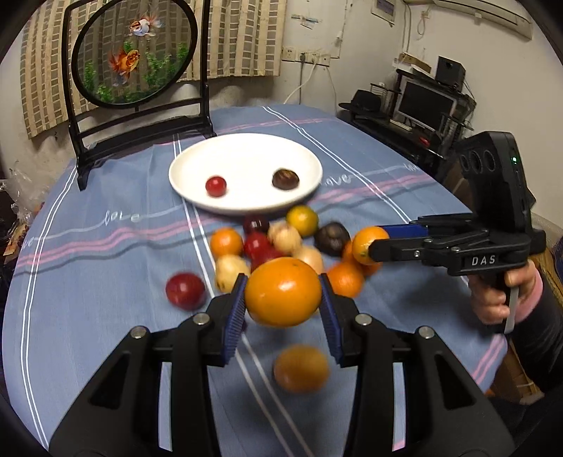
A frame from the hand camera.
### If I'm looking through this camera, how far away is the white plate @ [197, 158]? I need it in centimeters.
37.8 centimeters

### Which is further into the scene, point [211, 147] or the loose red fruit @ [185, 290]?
point [211, 147]

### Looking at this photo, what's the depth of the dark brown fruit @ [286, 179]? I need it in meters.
0.327 meters

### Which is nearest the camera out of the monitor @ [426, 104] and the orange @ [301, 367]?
the orange

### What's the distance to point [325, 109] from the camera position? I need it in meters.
1.312 meters

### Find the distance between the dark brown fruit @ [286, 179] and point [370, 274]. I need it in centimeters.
18.7 centimeters

